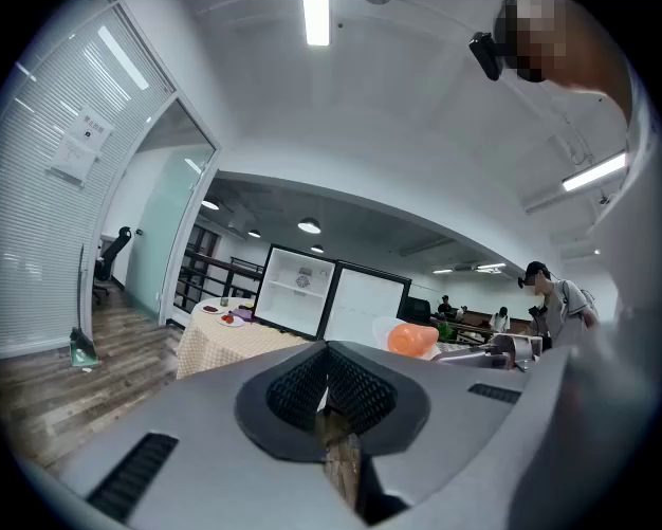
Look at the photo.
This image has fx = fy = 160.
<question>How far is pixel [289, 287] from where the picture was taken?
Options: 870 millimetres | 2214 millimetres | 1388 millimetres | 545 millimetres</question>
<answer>870 millimetres</answer>
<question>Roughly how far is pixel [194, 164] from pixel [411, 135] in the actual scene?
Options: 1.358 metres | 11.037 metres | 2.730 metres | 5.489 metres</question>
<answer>2.730 metres</answer>
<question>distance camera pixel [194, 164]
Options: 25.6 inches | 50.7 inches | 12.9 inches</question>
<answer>50.7 inches</answer>
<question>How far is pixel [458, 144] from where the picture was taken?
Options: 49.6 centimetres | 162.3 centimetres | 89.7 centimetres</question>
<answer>162.3 centimetres</answer>
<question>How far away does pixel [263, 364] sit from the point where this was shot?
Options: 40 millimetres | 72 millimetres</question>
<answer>72 millimetres</answer>
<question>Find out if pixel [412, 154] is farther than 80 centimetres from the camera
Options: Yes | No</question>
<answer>Yes</answer>
